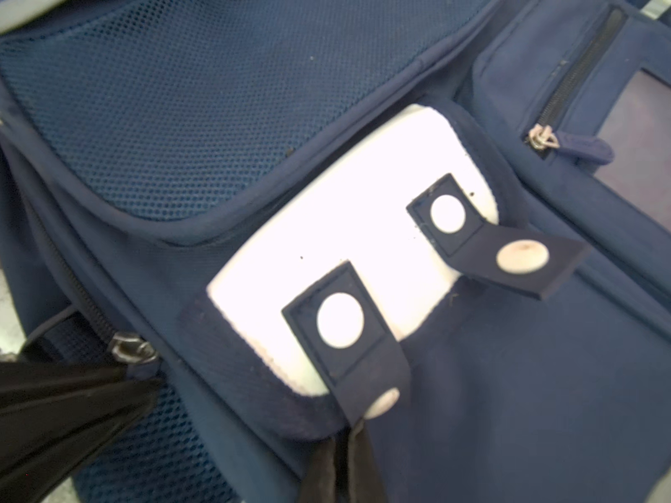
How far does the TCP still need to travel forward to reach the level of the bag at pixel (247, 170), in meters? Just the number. 0.036
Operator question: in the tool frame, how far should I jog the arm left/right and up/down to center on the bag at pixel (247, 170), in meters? 0.029 left; 0.068 up
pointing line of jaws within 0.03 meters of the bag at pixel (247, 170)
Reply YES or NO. NO
